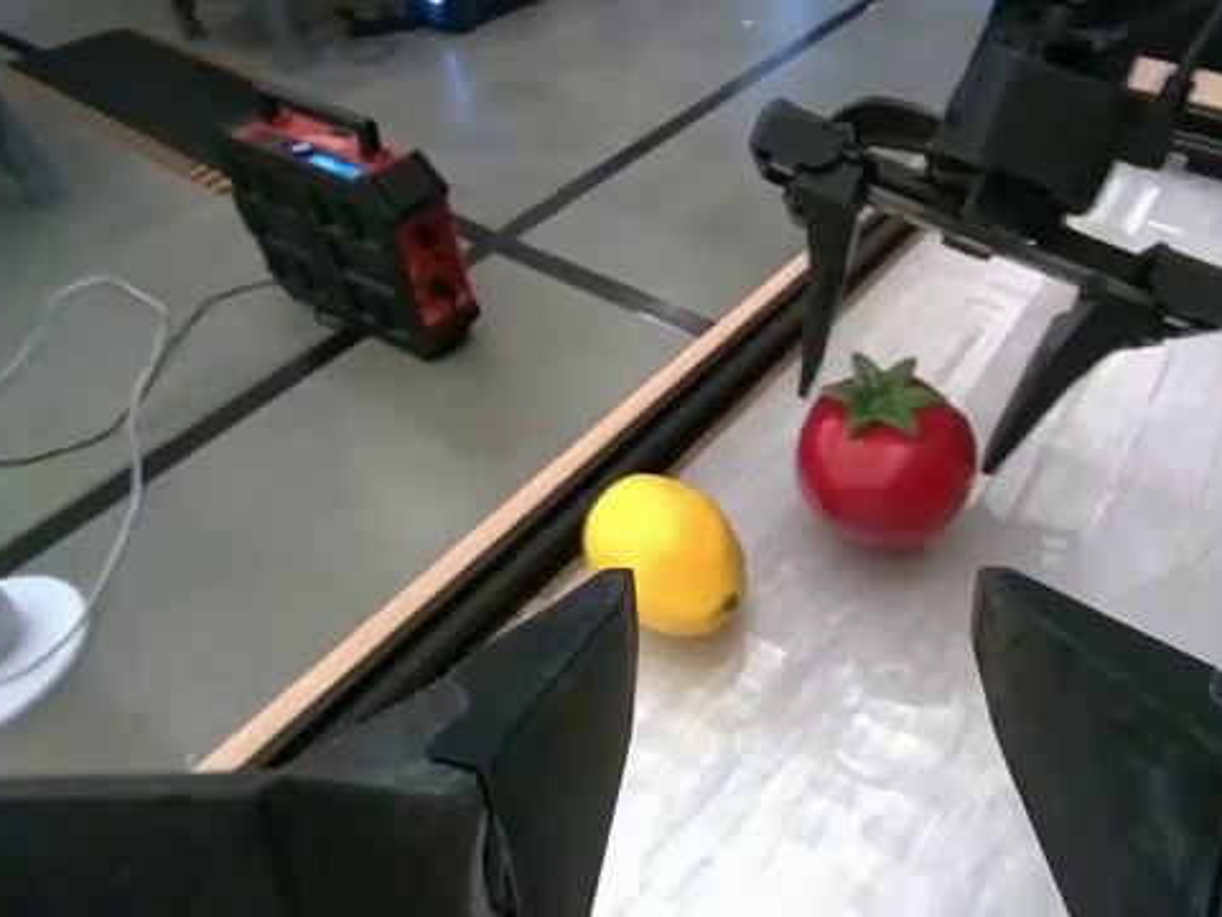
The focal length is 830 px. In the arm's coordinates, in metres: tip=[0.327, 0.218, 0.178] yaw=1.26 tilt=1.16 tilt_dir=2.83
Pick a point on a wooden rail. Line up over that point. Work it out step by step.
Wooden rail: at (472, 554)
Spot straight below the gripper: below the picture
Offset right in the picture ≈ -0.113 m
Offset up in the picture ≈ 0.144 m
Picture right, in the arm's axes = (cos(yaw), sin(yaw)) = (cos(1.26), sin(1.26)) = (0.306, 0.952)
Picture up, in the arm's axes = (-sin(yaw), cos(yaw)) = (-0.952, 0.306)
Move = offset right × picture right + offset up × picture up = -0.113 × (0.306, 0.952) + 0.144 × (-0.952, 0.306) = (-0.172, -0.064) m
Goal = tip + move = (0.327, 0.218) + (-0.172, -0.064) = (0.155, 0.154) m
Length of the move = √((-0.172)² + (-0.064)²) = 0.184 m
Lined up already (within 0.02 m)? 0.184 ≥ 0.02, so no
